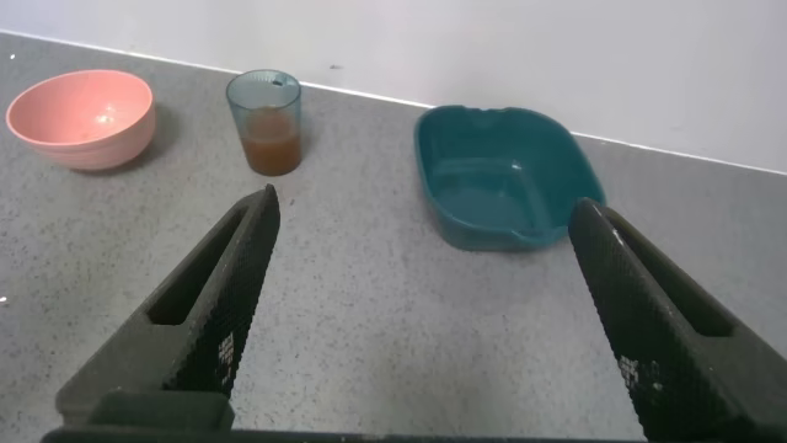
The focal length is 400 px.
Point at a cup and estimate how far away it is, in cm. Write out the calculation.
Location: (266, 121)
Edges: (263, 69), (263, 174)
Apparent size = 174 - 69 = 105 px
True size ≈ 12.7 cm
Depth = focal length * true size / apparent size = 400 * 12.7 / 105 = 48.4 cm
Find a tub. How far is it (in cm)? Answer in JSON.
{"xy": [504, 175], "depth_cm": 56.0}
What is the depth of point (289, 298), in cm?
41.7
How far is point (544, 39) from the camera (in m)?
0.550
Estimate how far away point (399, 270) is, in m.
0.453
